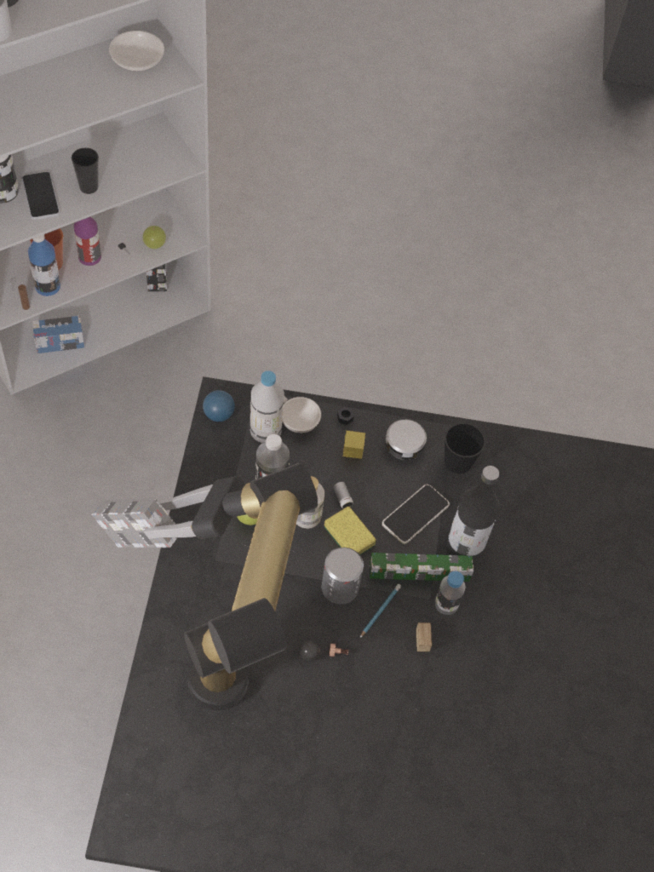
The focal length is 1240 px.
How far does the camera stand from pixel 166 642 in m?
2.369

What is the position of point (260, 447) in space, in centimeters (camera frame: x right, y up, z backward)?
(-13.4, -2.3, -247.3)

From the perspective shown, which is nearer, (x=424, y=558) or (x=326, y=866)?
(x=326, y=866)

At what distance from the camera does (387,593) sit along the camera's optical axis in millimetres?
2457

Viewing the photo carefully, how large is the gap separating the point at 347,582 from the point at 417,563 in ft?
0.562

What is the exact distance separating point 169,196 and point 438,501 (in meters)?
1.483

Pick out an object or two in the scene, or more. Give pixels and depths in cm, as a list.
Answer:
- sponge (350,531): 249.4 cm

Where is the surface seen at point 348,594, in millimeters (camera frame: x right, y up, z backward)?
(42, -309, -2400)

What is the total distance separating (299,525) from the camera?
8.276ft

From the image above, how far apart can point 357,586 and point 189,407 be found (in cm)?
130.4

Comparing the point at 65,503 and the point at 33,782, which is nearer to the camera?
the point at 33,782

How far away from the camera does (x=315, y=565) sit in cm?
247.9

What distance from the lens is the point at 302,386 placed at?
3625 mm

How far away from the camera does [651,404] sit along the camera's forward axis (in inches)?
144.70

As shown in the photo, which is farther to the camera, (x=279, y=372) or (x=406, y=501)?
(x=279, y=372)

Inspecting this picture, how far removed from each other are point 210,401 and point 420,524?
0.508m

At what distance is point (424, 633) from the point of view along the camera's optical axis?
7.805 feet

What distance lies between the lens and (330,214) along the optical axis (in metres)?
3.995
